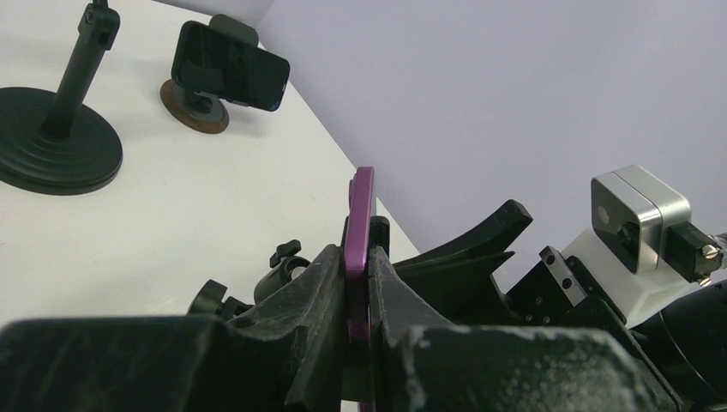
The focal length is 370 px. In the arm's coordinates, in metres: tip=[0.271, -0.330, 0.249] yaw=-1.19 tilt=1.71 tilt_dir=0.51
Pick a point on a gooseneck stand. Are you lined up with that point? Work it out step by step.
Gooseneck stand: at (62, 154)
Going straight down, the gripper lands: below the image
Error right in the image ~ -0.154 m
Error up in the image ~ 0.173 m
Image right, in the arm's axes = (cos(yaw), sin(yaw)) = (cos(-1.19), sin(-1.19)) = (0.372, -0.928)
Image up, in the arm's axes = (-sin(yaw), cos(yaw)) = (0.928, 0.372)
Move = error right * image right + error up * image up = -0.154 * (0.372, -0.928) + 0.173 * (0.928, 0.372) = (0.103, 0.207) m
Target = tip + move = (0.271, -0.330) + (0.103, 0.207) = (0.374, -0.123) m
Length of the move = sqrt(0.103**2 + 0.207**2) = 0.231 m
Lined up (within 0.02 m)? 0.231 >= 0.02, so no
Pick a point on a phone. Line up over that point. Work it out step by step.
Phone: at (225, 69)
Going straight down, the gripper lands: below the image
Error right in the image ~ -0.093 m
Error up in the image ~ 0.350 m
Image right, in the arm's axes = (cos(yaw), sin(yaw)) = (cos(-1.19), sin(-1.19)) = (0.372, -0.928)
Image up, in the arm's axes = (-sin(yaw), cos(yaw)) = (0.928, 0.372)
Move = error right * image right + error up * image up = -0.093 * (0.372, -0.928) + 0.350 * (0.928, 0.372) = (0.290, 0.217) m
Target = tip + move = (0.271, -0.330) + (0.290, 0.217) = (0.561, -0.113) m
Length of the move = sqrt(0.290**2 + 0.217**2) = 0.362 m
Already lined up (within 0.02 m)? 0.362 >= 0.02, so no
